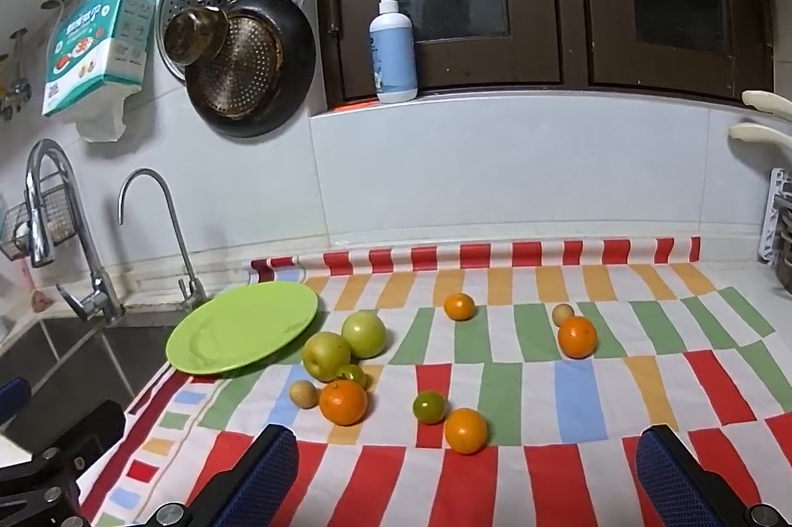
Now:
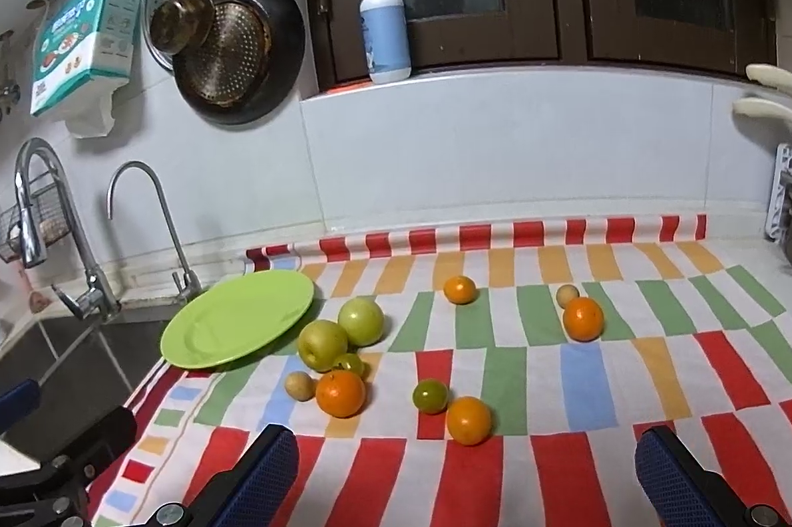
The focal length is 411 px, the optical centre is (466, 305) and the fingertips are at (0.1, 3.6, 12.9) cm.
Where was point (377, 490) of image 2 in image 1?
[376, 495]
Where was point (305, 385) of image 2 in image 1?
[309, 393]
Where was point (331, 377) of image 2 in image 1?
[334, 387]
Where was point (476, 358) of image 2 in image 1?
[473, 372]
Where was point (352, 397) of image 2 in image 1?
[354, 406]
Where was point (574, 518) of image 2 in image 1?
[564, 524]
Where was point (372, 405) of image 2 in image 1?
[373, 414]
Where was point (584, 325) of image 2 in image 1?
[577, 342]
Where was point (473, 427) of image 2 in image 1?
[469, 437]
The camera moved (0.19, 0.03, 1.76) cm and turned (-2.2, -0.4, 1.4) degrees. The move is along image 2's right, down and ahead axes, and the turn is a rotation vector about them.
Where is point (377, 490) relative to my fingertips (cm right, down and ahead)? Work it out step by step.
In image 1: (376, 495)
Lens distortion: too large to triangulate
Depth by eye ≈ 26.0 cm
Right of the camera ≈ -6.2 cm
Down from the camera ≈ 12.9 cm
From the fingertips = (right, down, depth) - fingertips = (-6.2, 12.9, 26.0) - (0.1, 3.6, 12.9) = (-6.3, 9.3, 13.1) cm
Between the fingers? no
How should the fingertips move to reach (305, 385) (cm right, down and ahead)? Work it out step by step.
In image 1: (309, 393)
Lens distortion: small
Corrected for the turn = (309, 393) rotated by (2.2, 0.4, -1.4) degrees = (315, 380)
Disparity in x = 315 - 305 = 10 px
Pixels from centre = 315 - 466 = -151 px
Depth = (focal length · move right - pixels from centre · move ahead) / disparity = (411 · 0.19 - (-151) · 1.76) / 10 = (78.09 - (-265.76)) / 10 = 343.85 / 10 = 34.4 cm
Right of the camera ≈ -14.5 cm
Down from the camera ≈ 7.2 cm
From the fingertips = (right, down, depth) - fingertips = (-14.5, 7.2, 34.4) - (0.1, 3.6, 12.9) = (-14.6, 3.6, 21.5) cm
Between the fingers? no
